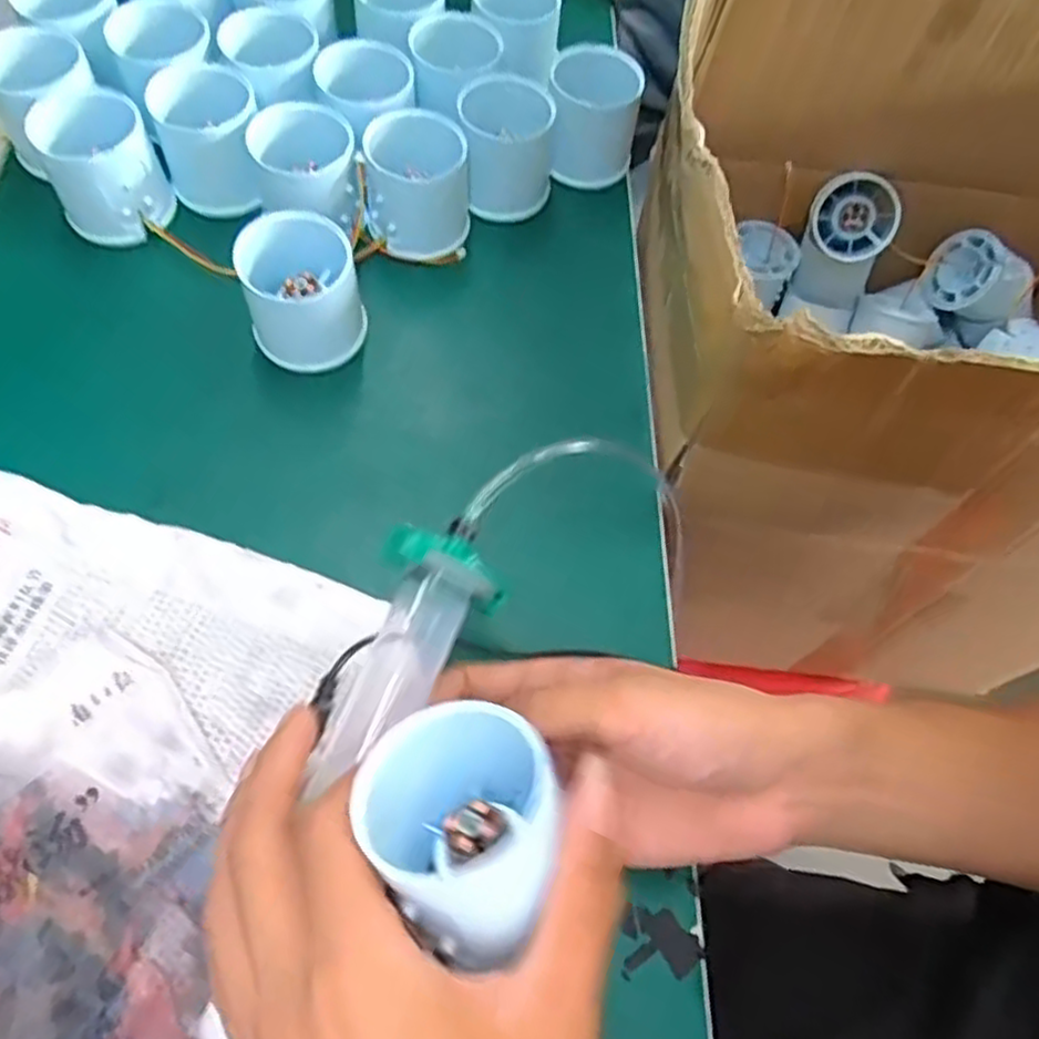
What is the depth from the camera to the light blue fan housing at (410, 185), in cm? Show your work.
Opposite edges: (415, 108), (415, 262)
True span parallel to the image plane ≈ 8.1 cm
Span in pixels = 262 - 108 = 154 px
Focal length ≈ 790 px
Depth = focal length · true span / span in pixels = 790 · 8.1 / 154 = 41.6 cm
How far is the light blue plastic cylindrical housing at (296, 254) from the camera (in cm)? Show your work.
Opposite edges: (282, 210), (318, 374)
True span parallel to the image plane ≈ 8.0 cm
Span in pixels = √((318 - 282)² + (374 - 210)²) = 168 px
Depth = focal length · true span / span in pixels = 790 · 8.0 / 168 = 37.6 cm
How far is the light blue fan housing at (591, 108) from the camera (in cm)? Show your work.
Opposite edges: (601, 44), (586, 190)
True span parallel to the image plane ≈ 8.3 cm
Span in pixels = √((601 - 586)² + (190 - 44)²) = 147 px
Depth = focal length · true span / span in pixels = 790 · 8.3 / 147 = 44.6 cm
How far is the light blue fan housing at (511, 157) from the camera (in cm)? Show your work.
Opposite edges: (506, 73), (506, 223)
True span parallel to the image plane ≈ 8.3 cm
Span in pixels = 223 - 73 = 150 px
Depth = focal length · true span / span in pixels = 790 · 8.3 / 150 = 43.7 cm
